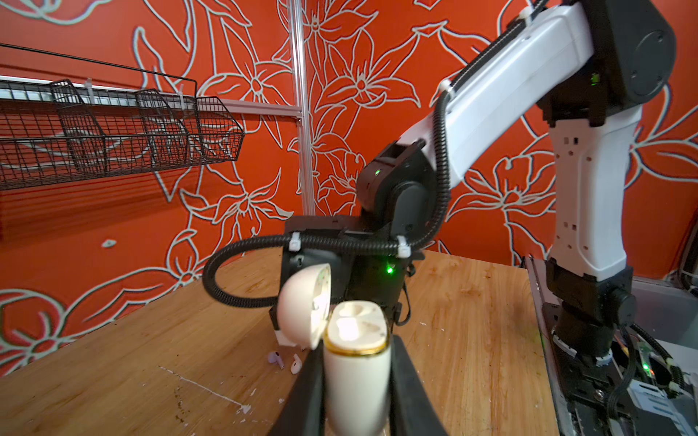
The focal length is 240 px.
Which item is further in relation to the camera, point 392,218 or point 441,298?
point 441,298

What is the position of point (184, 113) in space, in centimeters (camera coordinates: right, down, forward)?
(-38.5, -20.3, 55.2)

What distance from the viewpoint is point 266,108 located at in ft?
2.45

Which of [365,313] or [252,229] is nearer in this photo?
[365,313]

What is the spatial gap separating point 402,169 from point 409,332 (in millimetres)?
325

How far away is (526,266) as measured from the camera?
629mm

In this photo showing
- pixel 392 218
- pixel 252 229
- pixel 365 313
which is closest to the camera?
pixel 365 313

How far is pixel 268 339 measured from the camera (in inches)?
16.58

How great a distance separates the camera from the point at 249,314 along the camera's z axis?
480mm

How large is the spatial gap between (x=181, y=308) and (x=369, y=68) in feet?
2.50

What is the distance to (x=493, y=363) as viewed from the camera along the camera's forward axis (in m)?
0.36

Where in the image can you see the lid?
(304, 306)

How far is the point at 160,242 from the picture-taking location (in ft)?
1.83

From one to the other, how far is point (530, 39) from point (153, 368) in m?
0.61

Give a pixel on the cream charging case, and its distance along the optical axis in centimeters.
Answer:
[357, 389], 6.9 centimeters

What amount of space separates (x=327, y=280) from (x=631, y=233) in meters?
0.79

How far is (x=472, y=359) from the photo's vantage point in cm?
37.2

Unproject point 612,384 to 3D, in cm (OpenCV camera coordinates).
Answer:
(34.2, 21.8, 32.4)

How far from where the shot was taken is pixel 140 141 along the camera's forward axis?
49.7 centimetres
